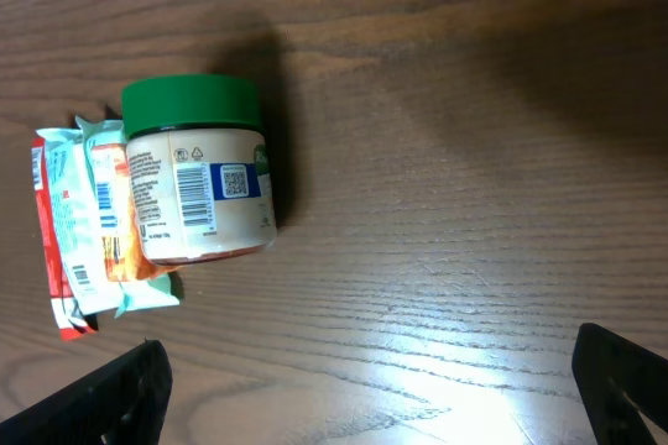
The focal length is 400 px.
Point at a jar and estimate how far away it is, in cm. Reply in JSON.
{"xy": [196, 150], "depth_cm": 18.0}
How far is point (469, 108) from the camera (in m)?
0.19
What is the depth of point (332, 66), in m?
0.21
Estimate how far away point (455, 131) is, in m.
0.19
